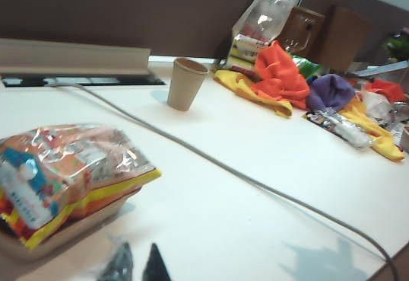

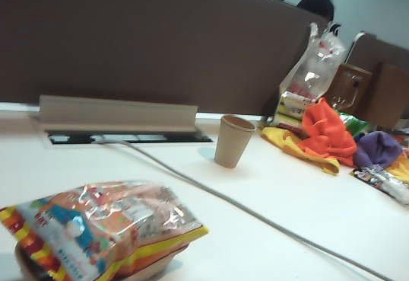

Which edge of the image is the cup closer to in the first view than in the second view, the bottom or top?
top
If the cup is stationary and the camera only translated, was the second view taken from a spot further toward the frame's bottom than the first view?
no
